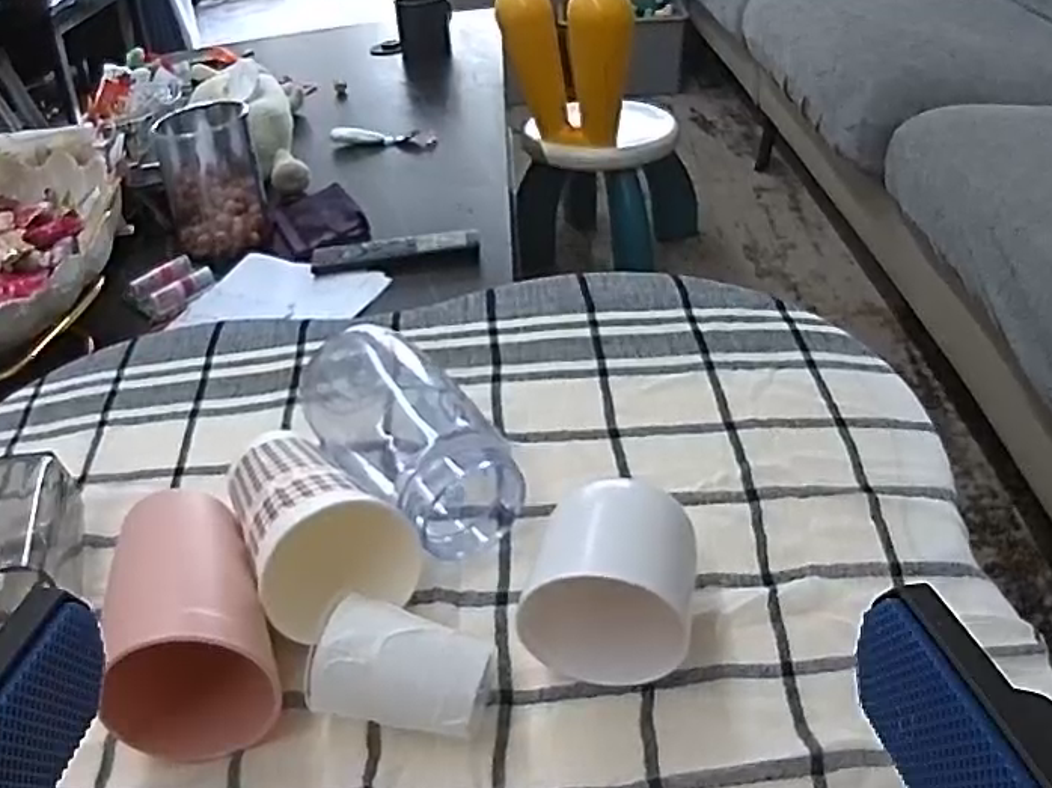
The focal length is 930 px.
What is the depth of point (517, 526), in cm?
44.2
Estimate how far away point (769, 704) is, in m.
0.336
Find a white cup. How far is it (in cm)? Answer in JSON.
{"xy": [603, 612], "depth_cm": 33.4}
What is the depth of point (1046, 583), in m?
0.907
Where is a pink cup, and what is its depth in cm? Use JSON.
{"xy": [193, 680], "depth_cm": 35.7}
